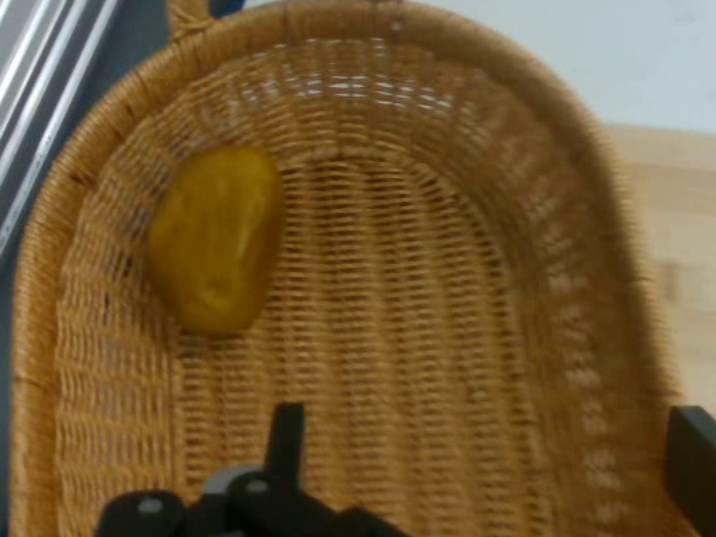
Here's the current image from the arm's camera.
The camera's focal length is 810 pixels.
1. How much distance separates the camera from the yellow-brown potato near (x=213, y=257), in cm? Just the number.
36
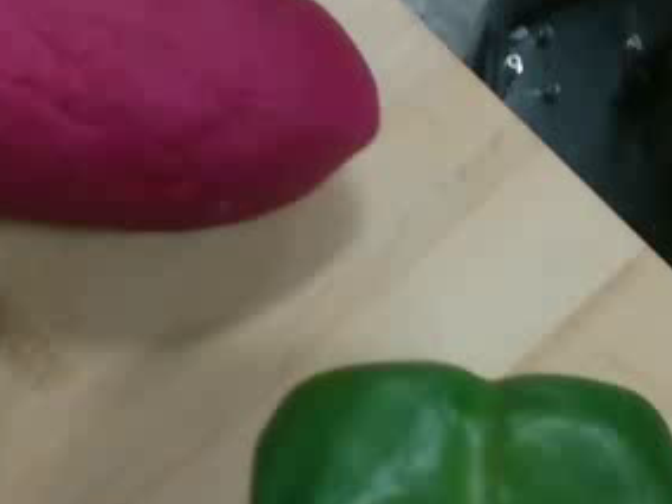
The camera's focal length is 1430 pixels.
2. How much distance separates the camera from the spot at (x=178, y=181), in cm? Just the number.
23
